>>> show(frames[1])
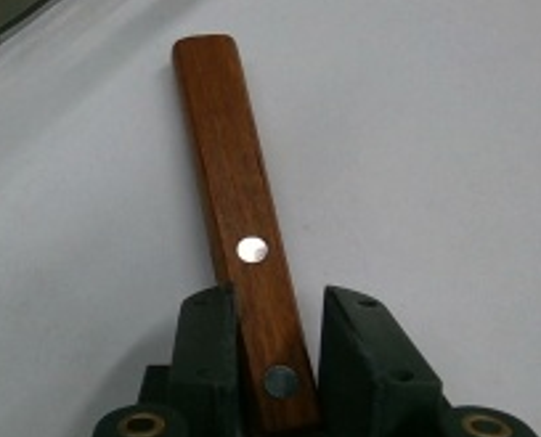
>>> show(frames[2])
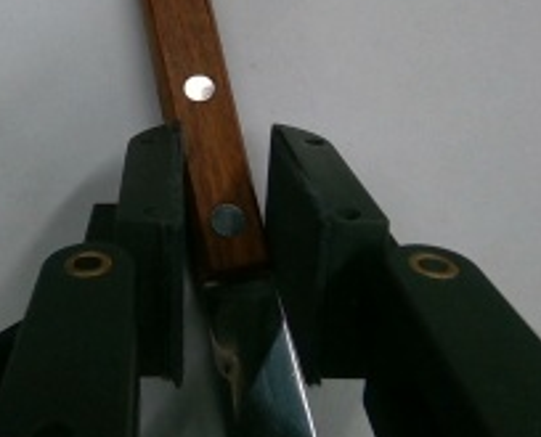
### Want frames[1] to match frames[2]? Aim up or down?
Down.

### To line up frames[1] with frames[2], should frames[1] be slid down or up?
Up.

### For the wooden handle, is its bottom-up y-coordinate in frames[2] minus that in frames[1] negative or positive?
Positive.

